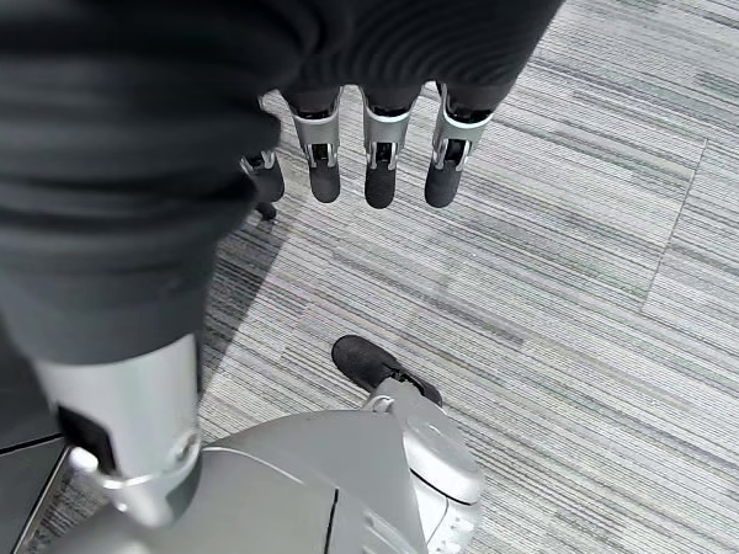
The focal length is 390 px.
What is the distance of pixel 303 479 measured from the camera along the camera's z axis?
12.9 centimetres

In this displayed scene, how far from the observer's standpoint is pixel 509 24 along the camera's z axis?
0.247ft

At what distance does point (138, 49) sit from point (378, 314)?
56.5 cm

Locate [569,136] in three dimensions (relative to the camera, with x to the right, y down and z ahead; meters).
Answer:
(0.310, -0.219, 0.630)

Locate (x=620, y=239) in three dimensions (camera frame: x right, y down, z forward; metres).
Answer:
(0.368, -0.055, 0.595)

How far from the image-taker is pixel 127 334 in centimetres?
6.0

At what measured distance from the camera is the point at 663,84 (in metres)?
0.631

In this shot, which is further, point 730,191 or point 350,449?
point 730,191

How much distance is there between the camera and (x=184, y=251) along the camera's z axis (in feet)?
0.202

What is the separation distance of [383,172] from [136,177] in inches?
4.91

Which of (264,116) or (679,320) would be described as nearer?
(264,116)

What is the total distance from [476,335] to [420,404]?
26.3 cm

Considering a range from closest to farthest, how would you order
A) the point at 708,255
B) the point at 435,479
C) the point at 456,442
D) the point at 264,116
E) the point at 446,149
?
the point at 264,116, the point at 446,149, the point at 435,479, the point at 456,442, the point at 708,255

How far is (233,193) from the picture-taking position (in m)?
0.066

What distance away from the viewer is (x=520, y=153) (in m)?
0.632

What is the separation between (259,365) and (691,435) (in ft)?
2.031

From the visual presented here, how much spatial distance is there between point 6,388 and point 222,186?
36.1cm

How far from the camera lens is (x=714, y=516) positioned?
1.697 ft

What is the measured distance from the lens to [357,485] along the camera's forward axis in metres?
0.147

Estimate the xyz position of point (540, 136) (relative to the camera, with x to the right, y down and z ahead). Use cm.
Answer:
(26.7, -22.1, 63.4)

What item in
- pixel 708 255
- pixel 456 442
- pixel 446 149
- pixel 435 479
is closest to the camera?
pixel 446 149

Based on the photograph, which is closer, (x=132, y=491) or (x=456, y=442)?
(x=132, y=491)

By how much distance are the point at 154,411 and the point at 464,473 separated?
269 mm
